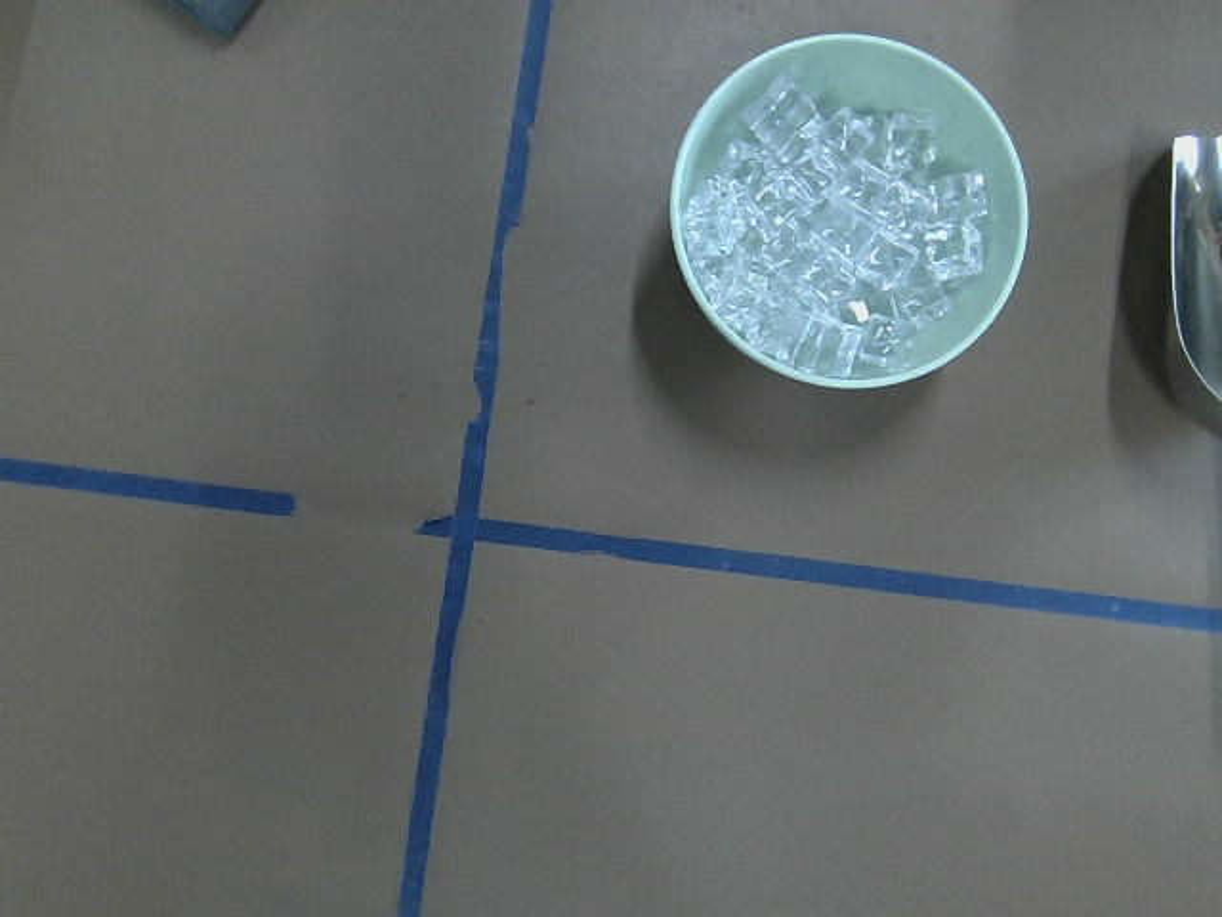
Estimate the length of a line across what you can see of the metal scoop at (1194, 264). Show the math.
Physical size ≈ 12.3 cm
Edges: (1194, 136), (1194, 417)
Size in the image = 417 - 136 = 281 px
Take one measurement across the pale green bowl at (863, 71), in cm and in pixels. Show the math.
Physical size ≈ 13.6 cm
Edges: (671, 211), (1026, 211)
Size in the image = 1026 - 671 = 355 px
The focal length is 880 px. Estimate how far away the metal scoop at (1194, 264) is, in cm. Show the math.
Depth = focal length * physical size / size in the image = 880 * 12.3 / 281 = 38.5 cm
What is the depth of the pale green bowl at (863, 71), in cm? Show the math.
Depth = focal length * physical size / size in the image = 880 * 13.6 / 355 = 33.7 cm
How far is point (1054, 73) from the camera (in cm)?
39.7
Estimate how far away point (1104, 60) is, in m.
0.40
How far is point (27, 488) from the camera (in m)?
0.37
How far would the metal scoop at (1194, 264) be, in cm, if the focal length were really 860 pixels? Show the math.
Depth = focal length * physical size / size in the image = 860 * 12.3 / 281 = 37.6 cm
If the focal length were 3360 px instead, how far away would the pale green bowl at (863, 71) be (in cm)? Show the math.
Depth = focal length * physical size / size in the image = 3360 * 13.6 / 355 = 128.7 cm
